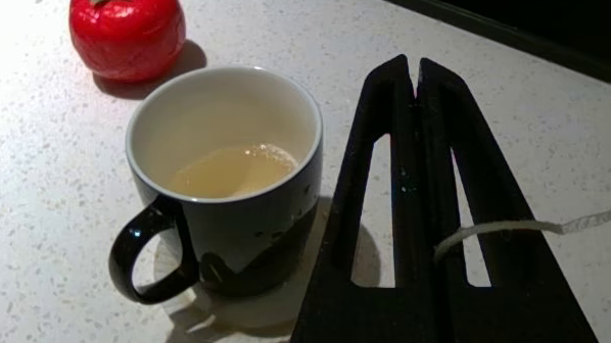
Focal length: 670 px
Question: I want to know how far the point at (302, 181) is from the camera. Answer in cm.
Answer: 30.4 centimeters

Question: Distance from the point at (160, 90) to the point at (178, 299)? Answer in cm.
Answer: 11.1 centimeters

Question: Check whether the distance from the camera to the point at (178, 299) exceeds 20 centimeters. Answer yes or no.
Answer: yes

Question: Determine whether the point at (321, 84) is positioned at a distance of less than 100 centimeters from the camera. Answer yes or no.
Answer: yes

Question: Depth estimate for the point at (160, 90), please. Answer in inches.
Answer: 13.2 inches

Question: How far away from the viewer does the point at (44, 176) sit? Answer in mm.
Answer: 425 millimeters

